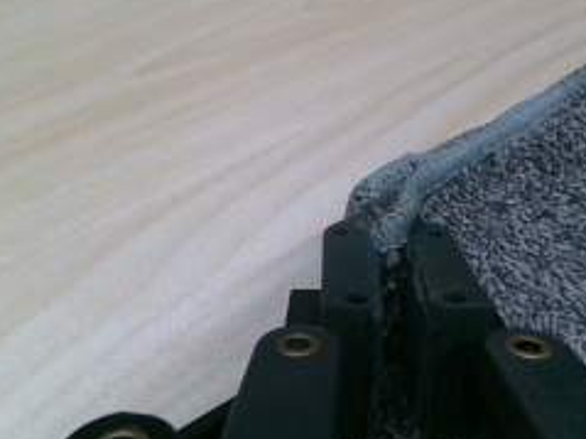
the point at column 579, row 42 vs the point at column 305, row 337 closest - the point at column 305, row 337
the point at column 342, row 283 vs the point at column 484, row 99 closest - the point at column 342, row 283
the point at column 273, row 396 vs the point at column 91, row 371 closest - the point at column 273, row 396
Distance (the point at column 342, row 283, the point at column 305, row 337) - 13 millimetres
